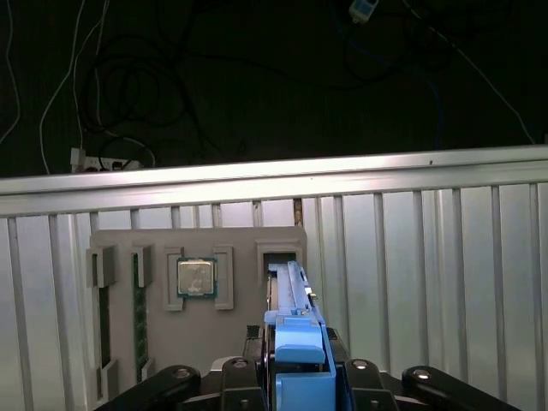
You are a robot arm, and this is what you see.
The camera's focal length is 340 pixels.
the disk at column 291, row 287 depth estimate (m):
0.190
the spot at pixel column 378, row 137 distance to camera (m):
1.166
the spot at pixel column 21, row 29 observed depth (m):
1.145
the spot at pixel column 190, row 283 vs the spot at pixel column 263, row 116 closest:
spot at pixel column 190, row 283
